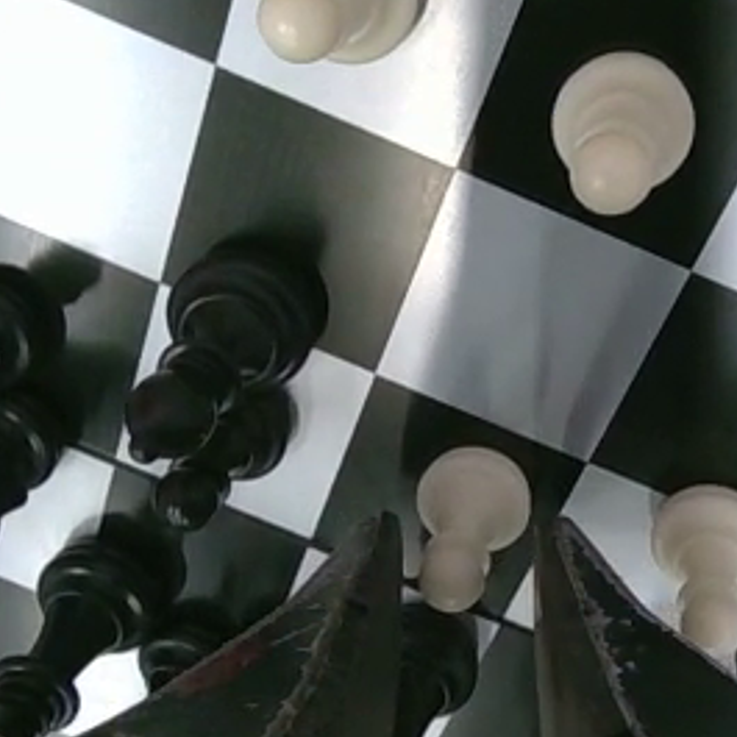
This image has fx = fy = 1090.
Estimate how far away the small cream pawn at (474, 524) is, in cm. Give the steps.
Actual span ≈ 2.1 cm
Edges: (474, 449), (474, 602)
Apparent span = 602 - 449 = 153 px
Distance = focal length * actual span / apparent span = 1090 * 2.1 / 153 = 15.0 cm
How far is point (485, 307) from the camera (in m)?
0.142
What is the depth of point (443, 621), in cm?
16.5
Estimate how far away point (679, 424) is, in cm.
14.6
